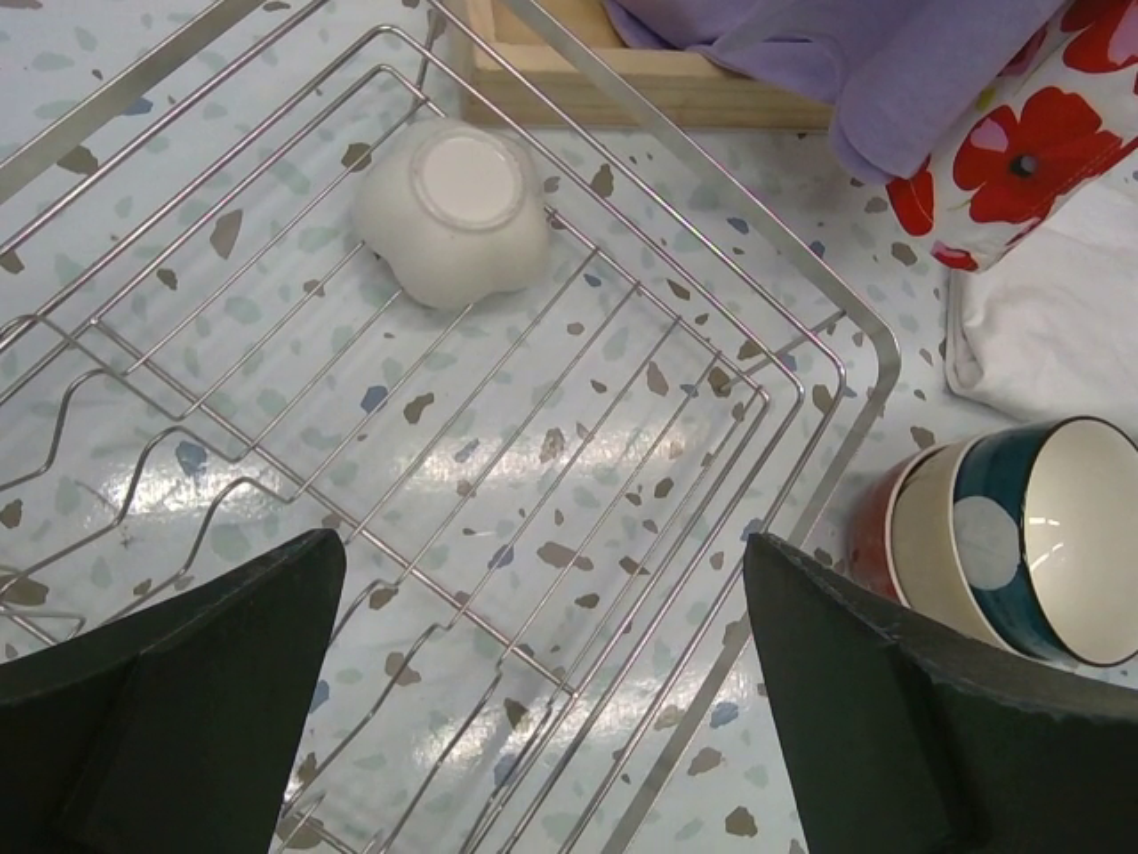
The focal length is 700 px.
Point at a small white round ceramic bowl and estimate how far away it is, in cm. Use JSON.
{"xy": [448, 209], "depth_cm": 31.4}
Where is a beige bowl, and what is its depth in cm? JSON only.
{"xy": [927, 559], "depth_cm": 32.9}
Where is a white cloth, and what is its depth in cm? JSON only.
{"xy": [1041, 324], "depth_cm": 46.3}
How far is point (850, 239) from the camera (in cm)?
46.1
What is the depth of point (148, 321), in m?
0.330
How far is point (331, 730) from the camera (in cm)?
32.1
